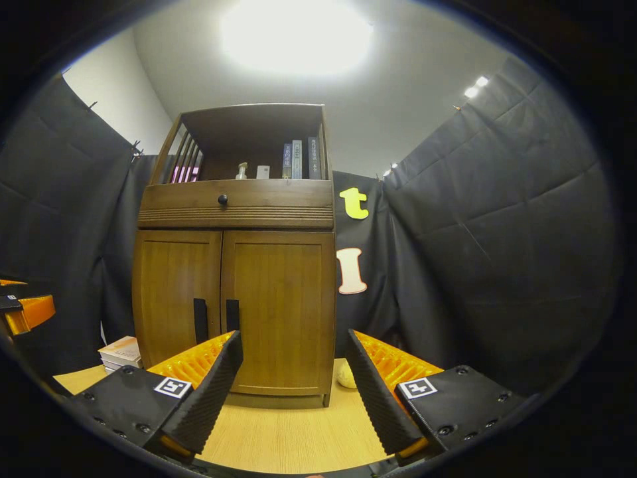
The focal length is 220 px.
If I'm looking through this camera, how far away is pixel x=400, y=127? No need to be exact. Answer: 6 ft
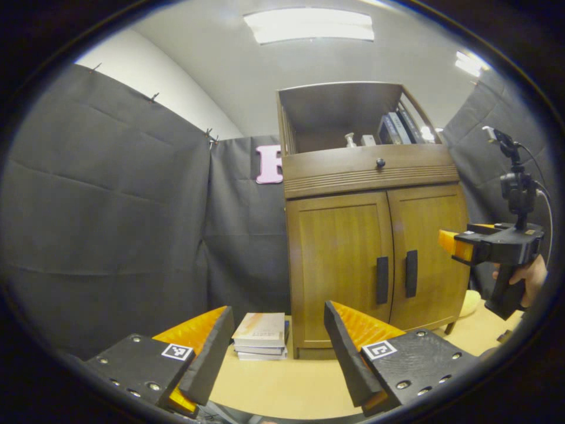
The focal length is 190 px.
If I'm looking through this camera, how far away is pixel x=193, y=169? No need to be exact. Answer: 4 ft
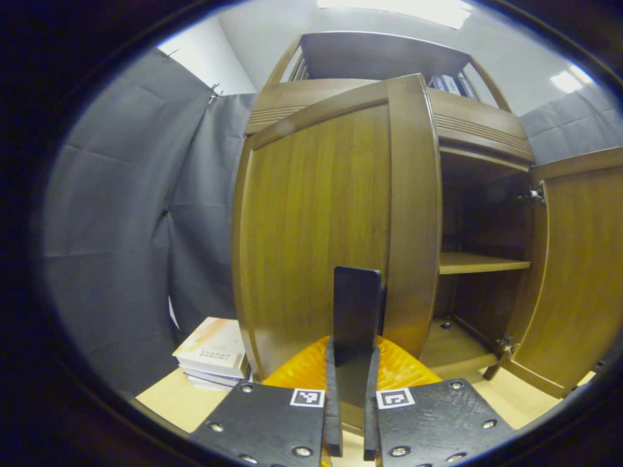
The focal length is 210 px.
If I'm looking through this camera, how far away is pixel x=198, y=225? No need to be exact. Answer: 3 ft
